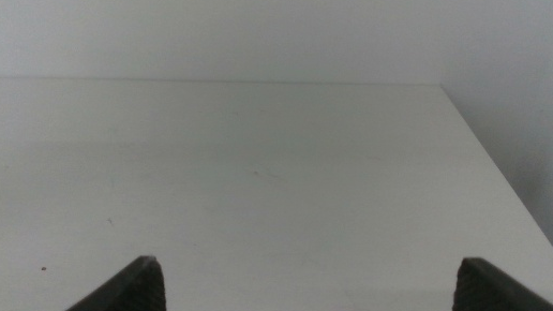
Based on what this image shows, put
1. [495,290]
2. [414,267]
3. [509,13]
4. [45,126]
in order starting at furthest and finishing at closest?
[509,13]
[45,126]
[414,267]
[495,290]

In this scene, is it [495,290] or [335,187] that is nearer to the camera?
[495,290]

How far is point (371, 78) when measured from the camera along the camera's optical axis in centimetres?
63.6

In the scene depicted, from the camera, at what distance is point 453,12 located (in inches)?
23.34

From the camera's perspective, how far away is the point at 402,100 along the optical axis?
0.592 metres

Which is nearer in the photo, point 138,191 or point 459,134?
point 138,191

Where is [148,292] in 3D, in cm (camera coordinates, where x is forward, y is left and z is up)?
(10.3, 2.7, -2.9)

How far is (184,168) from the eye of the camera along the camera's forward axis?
17.91 inches

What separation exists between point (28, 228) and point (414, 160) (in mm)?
344

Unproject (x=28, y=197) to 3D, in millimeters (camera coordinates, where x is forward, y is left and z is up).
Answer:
(414, 210, -36)

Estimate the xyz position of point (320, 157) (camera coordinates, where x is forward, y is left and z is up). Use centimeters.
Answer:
(47.6, -4.4, -0.2)

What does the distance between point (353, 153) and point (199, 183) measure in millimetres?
155

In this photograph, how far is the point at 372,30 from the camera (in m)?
0.605

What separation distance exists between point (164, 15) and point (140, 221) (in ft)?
1.026

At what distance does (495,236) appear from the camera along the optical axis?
0.375 metres

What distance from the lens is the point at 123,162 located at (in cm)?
46.3

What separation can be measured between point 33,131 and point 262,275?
0.322 metres

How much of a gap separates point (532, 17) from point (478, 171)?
25.9 cm

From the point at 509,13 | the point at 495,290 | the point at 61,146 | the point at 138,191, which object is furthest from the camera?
the point at 509,13

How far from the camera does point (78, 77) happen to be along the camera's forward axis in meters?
0.645

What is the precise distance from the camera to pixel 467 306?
11.0 centimetres

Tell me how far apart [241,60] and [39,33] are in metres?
0.257

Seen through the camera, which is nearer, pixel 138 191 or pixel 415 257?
pixel 415 257
